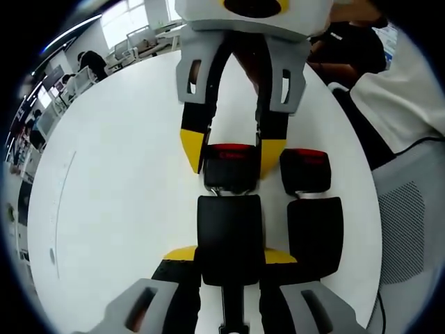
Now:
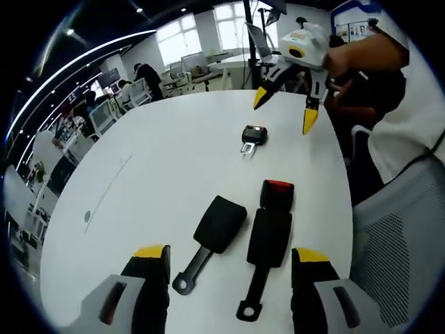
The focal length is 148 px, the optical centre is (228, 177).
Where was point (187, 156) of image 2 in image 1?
[146, 133]
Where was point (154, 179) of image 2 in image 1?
[106, 184]
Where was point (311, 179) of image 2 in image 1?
[329, 143]
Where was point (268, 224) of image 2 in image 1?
[322, 224]
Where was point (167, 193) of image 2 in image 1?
[131, 202]
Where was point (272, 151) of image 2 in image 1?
hidden
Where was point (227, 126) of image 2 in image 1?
hidden
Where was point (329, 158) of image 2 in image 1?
[335, 116]
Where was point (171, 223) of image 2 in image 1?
[154, 253]
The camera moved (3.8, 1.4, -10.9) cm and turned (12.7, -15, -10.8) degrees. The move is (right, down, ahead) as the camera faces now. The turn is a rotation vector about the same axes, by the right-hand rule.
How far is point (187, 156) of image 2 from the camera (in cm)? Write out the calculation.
In image 1: (146, 133)
Lens distortion: too large to triangulate
Estimated depth ≈ 32.8 cm
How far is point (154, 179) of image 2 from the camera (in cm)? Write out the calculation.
In image 1: (106, 184)
Lens distortion: too large to triangulate
Estimated depth ≈ 29.7 cm
